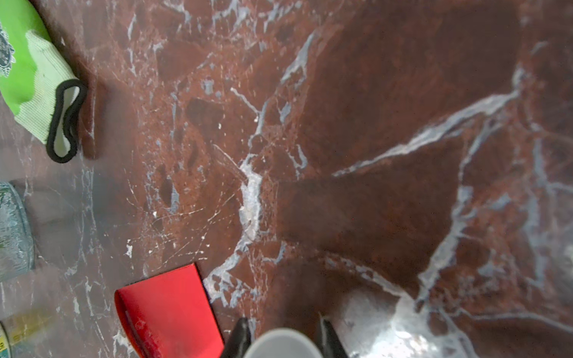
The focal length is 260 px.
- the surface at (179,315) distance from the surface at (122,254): 76 mm
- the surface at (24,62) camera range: 225 mm
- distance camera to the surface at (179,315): 174 mm
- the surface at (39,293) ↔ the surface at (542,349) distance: 512 mm
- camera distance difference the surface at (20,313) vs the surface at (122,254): 220 mm
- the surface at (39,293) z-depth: 349 mm
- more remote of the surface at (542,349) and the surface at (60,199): the surface at (60,199)
